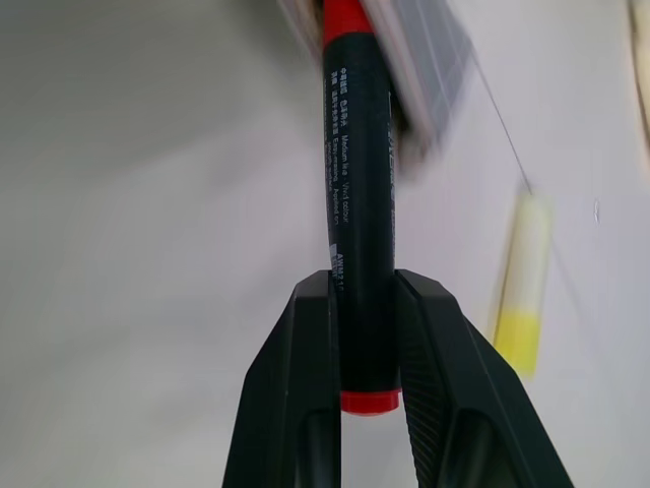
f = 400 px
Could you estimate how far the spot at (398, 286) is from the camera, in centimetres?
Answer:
roughly 8.8 centimetres
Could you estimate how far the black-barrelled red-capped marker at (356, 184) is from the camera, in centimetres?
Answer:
roughly 9.3 centimetres
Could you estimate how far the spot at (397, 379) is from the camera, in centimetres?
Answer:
roughly 9.0 centimetres
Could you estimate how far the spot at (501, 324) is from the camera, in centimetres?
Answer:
roughly 24.8 centimetres
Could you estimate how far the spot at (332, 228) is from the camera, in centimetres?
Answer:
roughly 9.6 centimetres
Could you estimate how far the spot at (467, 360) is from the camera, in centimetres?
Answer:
roughly 6.4 centimetres
